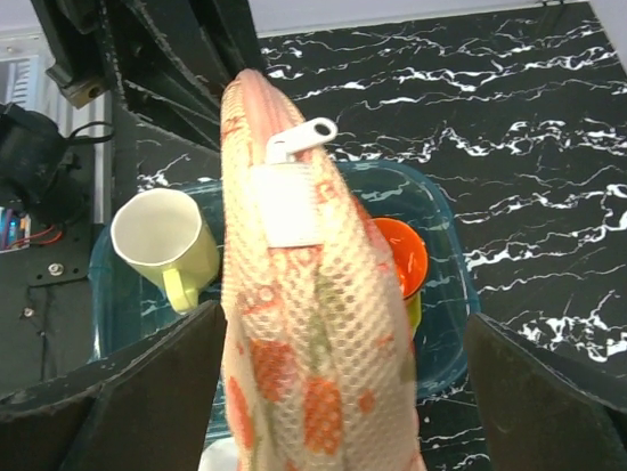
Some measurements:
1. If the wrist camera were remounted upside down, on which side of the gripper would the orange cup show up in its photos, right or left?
left
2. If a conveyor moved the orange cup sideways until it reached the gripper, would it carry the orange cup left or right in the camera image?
left
